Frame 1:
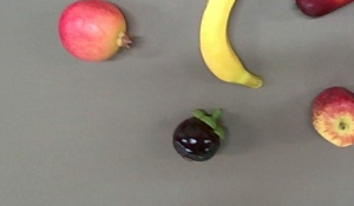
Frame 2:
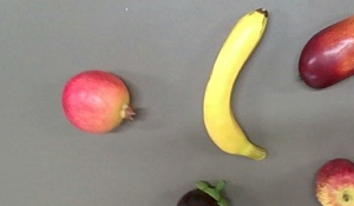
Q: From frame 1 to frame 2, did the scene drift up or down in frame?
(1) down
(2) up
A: (1) down
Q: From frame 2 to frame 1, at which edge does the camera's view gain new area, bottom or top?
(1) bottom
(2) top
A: (1) bottom
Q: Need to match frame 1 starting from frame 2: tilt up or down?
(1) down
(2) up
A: (1) down
